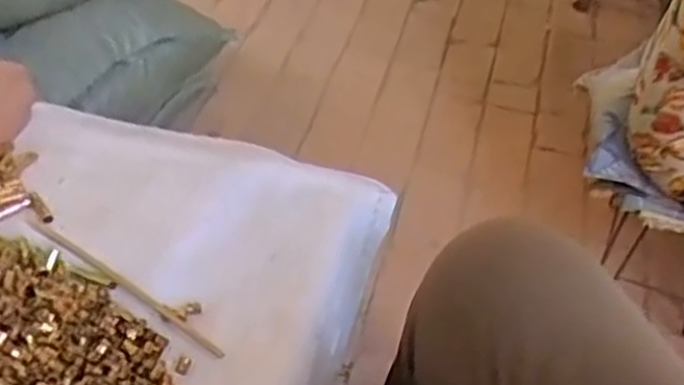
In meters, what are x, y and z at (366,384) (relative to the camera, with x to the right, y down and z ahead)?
(0.040, 0.305, 1.200)

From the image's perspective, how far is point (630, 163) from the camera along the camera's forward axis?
113.1 centimetres

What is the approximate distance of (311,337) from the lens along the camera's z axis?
1.896ft

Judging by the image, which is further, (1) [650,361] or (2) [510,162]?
(2) [510,162]

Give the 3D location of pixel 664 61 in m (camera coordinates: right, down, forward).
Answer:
(0.428, -0.173, 1.012)

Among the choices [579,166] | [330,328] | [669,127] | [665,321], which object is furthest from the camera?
[579,166]

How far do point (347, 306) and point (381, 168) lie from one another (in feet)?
3.53

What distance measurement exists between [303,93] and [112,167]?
95.1 cm

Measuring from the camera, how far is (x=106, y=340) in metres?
0.53

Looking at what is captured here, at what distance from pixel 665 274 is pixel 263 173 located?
857mm

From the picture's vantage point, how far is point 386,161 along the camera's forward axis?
5.458 ft

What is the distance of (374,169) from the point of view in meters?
1.68

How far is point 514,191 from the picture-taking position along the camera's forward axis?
169.8cm

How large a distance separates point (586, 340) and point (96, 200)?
40.9 cm

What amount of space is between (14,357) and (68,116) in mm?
324

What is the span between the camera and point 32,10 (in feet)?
3.60

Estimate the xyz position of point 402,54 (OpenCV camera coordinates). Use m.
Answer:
(0.136, -0.301, 1.698)

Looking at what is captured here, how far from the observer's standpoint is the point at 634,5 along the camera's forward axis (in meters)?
2.06

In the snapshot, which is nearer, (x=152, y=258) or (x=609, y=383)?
(x=609, y=383)

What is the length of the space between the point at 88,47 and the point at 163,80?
14.2 centimetres

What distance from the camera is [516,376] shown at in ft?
1.82

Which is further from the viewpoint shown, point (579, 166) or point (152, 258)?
point (579, 166)

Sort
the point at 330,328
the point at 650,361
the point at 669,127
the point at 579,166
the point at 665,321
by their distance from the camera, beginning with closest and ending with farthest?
the point at 650,361 → the point at 330,328 → the point at 669,127 → the point at 665,321 → the point at 579,166
